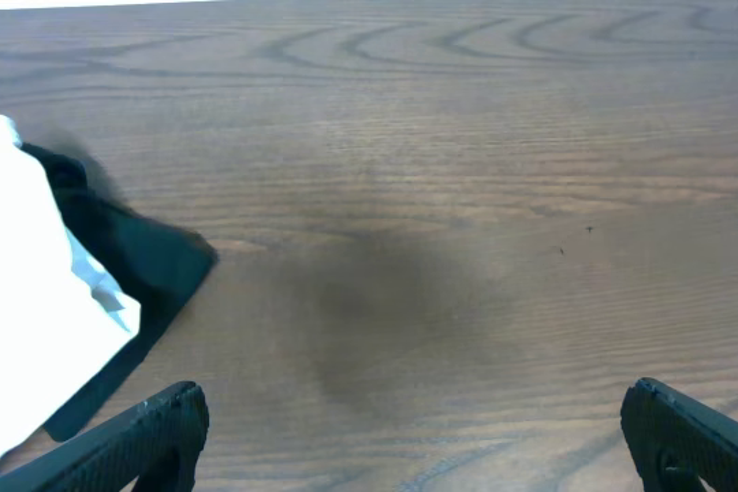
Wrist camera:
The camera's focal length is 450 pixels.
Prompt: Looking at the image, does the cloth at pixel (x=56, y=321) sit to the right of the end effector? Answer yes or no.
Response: No.

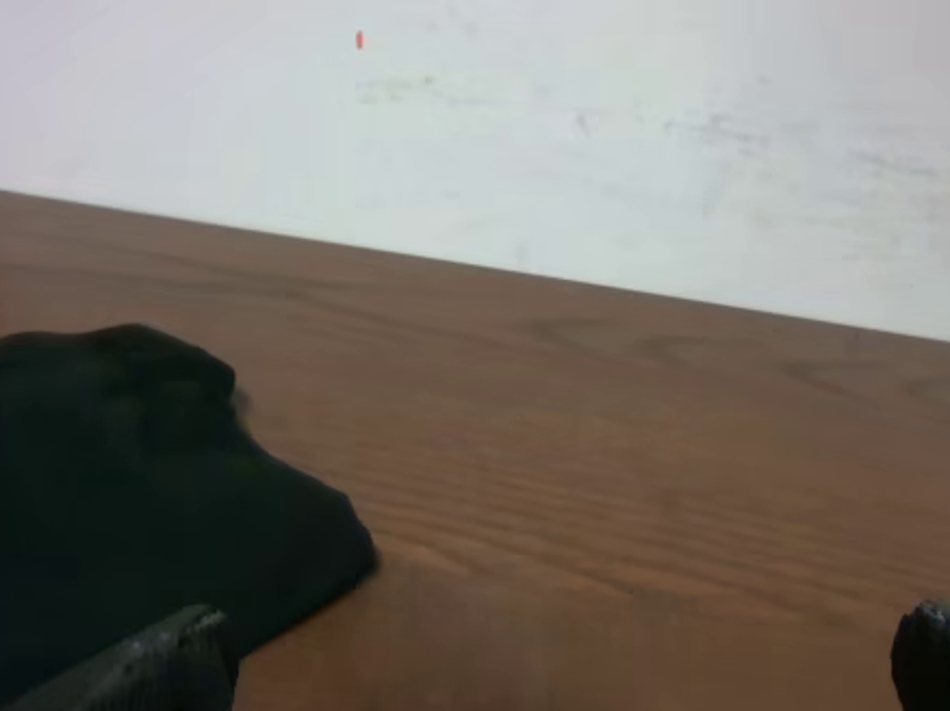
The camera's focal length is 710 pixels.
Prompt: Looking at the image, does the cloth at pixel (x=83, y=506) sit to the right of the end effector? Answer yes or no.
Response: No.

